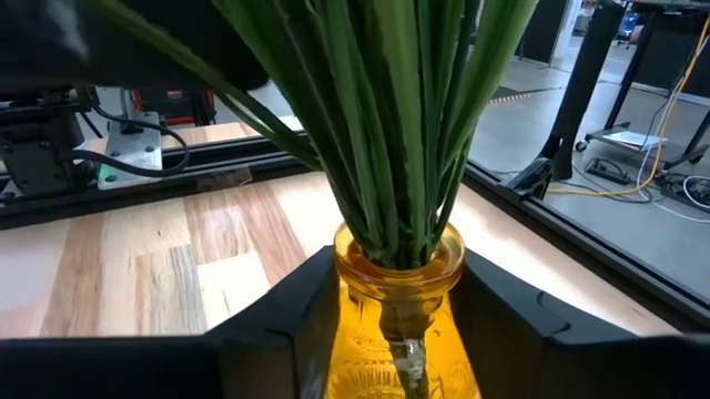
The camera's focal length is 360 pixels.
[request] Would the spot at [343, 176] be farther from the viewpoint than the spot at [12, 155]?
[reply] nope
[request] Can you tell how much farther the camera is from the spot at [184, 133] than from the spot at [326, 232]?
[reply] roughly 159 mm
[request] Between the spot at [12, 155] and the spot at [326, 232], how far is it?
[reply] roughly 255 mm
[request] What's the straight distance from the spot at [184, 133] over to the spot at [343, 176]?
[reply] roughly 458 mm
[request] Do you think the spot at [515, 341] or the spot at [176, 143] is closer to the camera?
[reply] the spot at [515, 341]
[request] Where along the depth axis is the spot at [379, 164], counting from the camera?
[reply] roughly 72 mm
